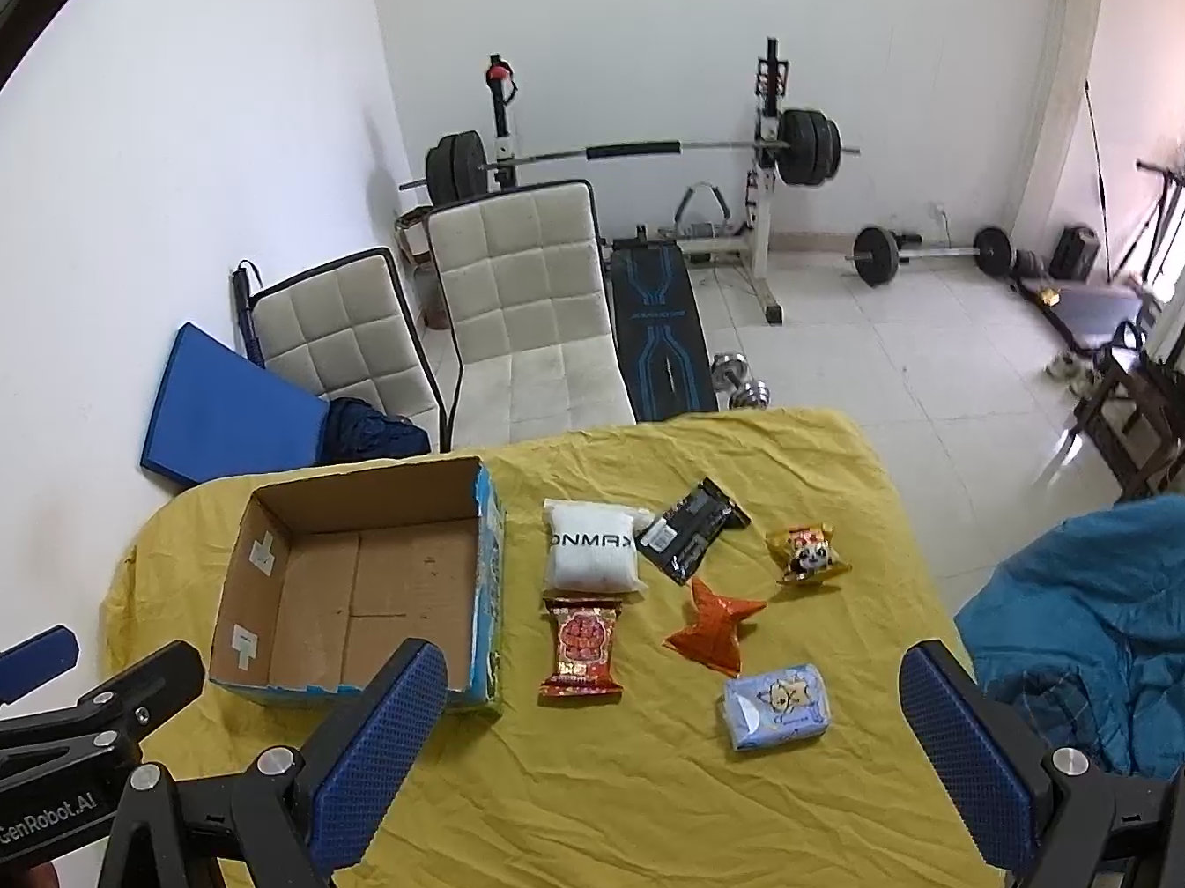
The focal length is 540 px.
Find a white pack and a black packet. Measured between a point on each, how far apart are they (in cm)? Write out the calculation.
White pack: at (591, 556), depth ~ 57.7 cm
Black packet: at (691, 538), depth ~ 62.9 cm
Gap in the image plane ~ 11.0 cm
Depth gap = 62.9 - 57.7 = 5.2 cm
Total distance = sqrt(gap in the image plane**2 + depth gap**2) = sqrt(11.0**2 + 5.2**2) = 12.2 cm
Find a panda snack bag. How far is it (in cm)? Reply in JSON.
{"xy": [805, 558], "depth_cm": 57.0}
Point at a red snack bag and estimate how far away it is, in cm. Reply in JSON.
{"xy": [582, 648], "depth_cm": 53.8}
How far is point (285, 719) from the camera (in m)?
0.479
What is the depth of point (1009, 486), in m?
1.585
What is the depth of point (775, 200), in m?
2.200
